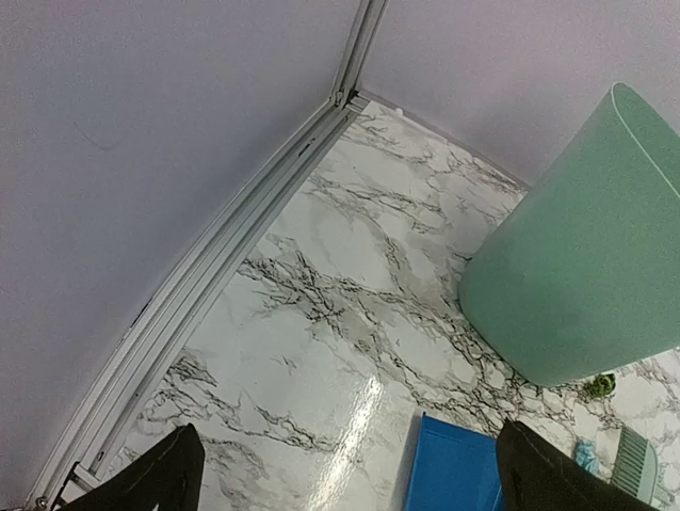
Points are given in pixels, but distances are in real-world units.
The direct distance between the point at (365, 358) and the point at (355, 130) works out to 31.8 centimeters.
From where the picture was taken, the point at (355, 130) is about 49.0 centimeters away.
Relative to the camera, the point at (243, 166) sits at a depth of 39.1 centimeters.
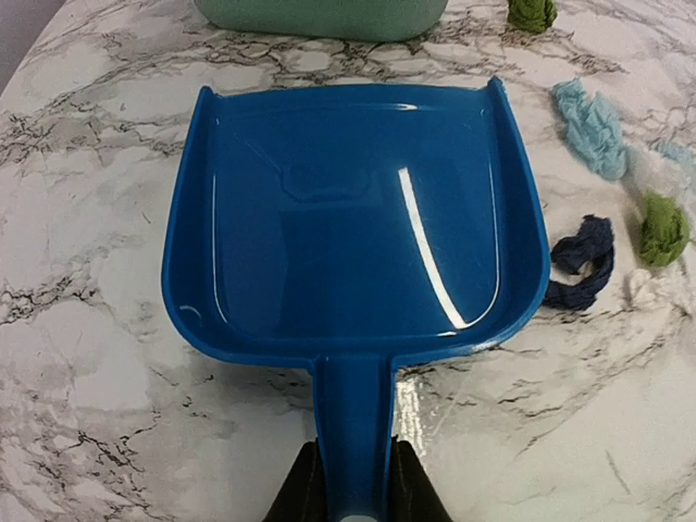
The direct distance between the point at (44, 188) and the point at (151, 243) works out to 10.1 centimeters.
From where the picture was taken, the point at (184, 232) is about 10.9 centimeters away.
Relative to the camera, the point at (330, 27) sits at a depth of 19.0 centimeters.
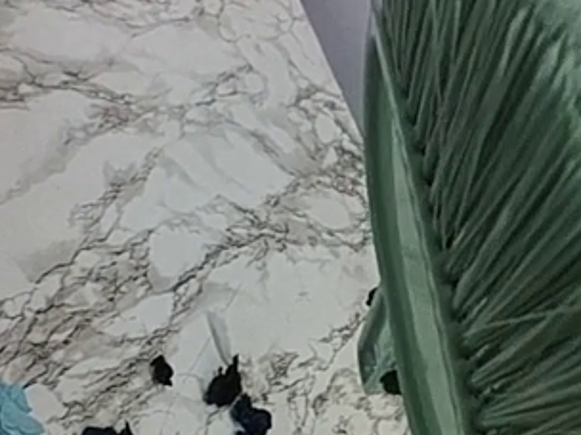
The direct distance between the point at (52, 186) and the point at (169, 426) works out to 20.1 centimeters.
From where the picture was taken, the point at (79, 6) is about 56.3 centimeters away.
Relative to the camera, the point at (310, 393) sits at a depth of 58.9 centimeters.
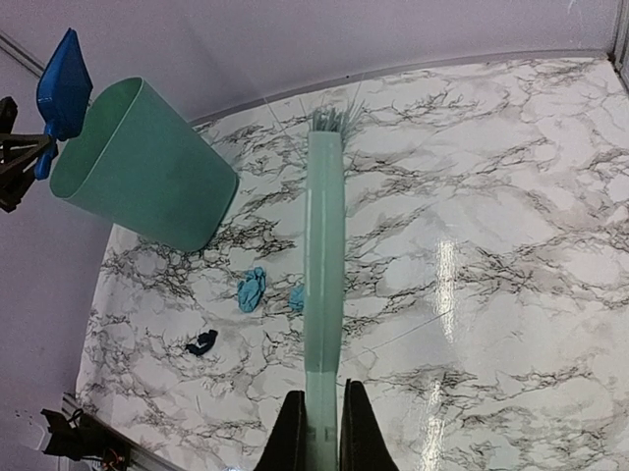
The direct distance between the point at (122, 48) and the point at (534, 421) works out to 93.4 centimeters.
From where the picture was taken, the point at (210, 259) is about 56.7 centimeters away.
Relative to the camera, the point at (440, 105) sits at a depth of 48.4 centimeters.
